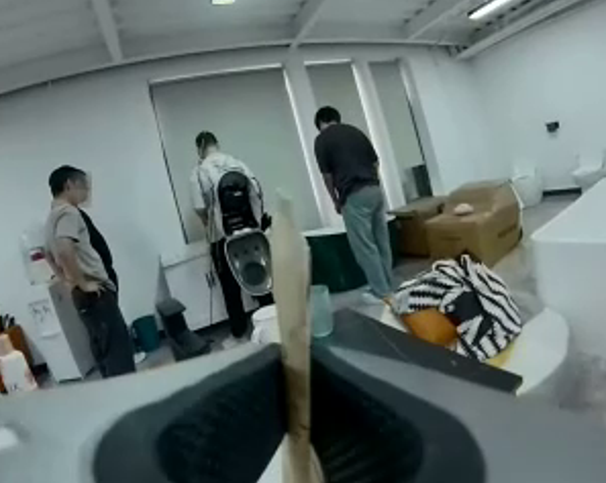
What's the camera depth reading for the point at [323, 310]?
0.72 m

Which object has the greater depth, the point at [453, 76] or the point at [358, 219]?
The point at [453, 76]

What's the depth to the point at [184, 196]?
3.05 m

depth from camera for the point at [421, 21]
3.32 m

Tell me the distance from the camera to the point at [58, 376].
2.23 m

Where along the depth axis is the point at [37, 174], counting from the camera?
2.37 m

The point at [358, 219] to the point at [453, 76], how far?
3.85 m

